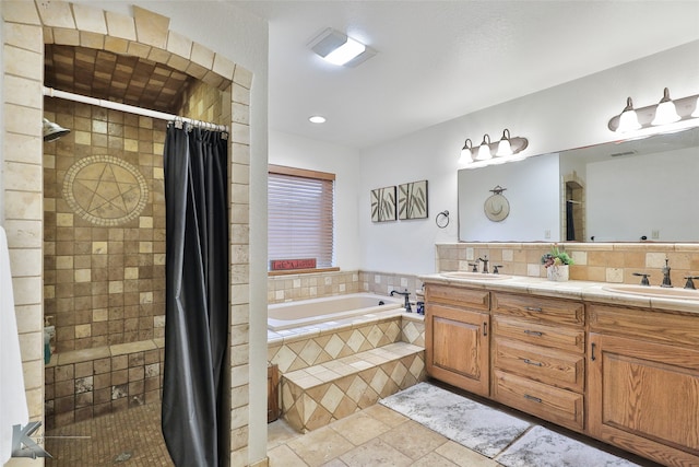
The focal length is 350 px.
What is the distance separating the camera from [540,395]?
7.39 ft

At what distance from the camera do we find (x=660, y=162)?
2295mm

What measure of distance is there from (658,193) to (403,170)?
2.26 metres

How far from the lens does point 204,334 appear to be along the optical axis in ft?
5.64

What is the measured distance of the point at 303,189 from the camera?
4.08m

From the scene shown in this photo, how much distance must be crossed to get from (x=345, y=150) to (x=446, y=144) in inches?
53.6

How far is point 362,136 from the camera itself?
404 cm

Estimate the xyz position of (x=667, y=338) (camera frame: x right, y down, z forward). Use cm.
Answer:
(162, 53, 178)

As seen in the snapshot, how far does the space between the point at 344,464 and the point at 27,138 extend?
6.89 feet

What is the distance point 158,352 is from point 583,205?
3.35 meters

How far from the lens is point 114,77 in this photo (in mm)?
2279

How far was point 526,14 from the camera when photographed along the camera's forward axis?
6.20 feet

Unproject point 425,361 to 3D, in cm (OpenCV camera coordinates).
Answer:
(65, 109, 298)

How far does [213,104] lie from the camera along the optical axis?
2.06 metres

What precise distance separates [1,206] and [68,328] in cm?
167

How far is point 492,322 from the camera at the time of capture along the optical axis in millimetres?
2504

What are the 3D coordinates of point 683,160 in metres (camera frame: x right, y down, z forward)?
(2.10, -0.46, 2.21)

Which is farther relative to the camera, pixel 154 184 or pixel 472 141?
pixel 472 141

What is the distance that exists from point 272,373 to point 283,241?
69.4 inches

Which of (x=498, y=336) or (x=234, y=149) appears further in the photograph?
(x=498, y=336)

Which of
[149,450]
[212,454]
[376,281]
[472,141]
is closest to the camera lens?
[212,454]

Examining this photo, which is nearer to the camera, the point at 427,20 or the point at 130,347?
the point at 427,20

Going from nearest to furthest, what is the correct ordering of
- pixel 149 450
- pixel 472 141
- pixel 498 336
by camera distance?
pixel 149 450 < pixel 498 336 < pixel 472 141
